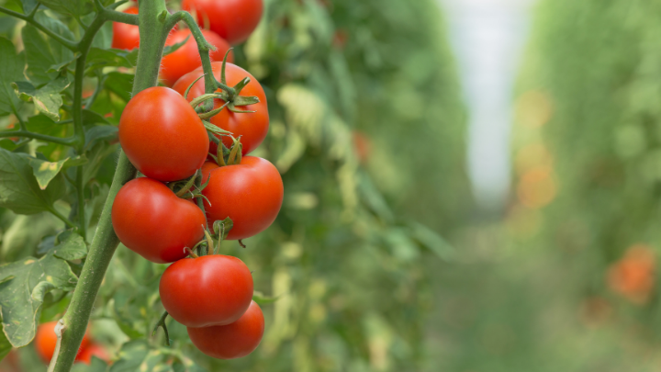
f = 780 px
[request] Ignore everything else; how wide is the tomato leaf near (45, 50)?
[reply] 1.6 in.
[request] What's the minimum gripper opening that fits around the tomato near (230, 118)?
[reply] 2.6 in.
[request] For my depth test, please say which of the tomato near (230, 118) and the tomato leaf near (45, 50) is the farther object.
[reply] The tomato leaf.
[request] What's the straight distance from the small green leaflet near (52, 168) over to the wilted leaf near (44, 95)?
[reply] 2.1 in.
